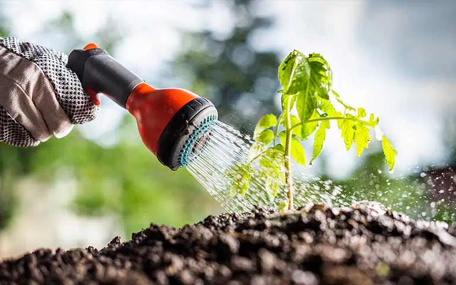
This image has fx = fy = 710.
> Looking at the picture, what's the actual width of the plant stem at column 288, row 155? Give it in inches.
0.2 inches
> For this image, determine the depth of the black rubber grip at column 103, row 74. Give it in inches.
26.8 inches
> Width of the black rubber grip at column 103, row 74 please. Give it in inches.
1.4 inches
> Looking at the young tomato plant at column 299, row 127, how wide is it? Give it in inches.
5.3 inches
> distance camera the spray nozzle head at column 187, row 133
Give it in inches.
24.5 inches
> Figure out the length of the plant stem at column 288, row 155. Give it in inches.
4.0 inches
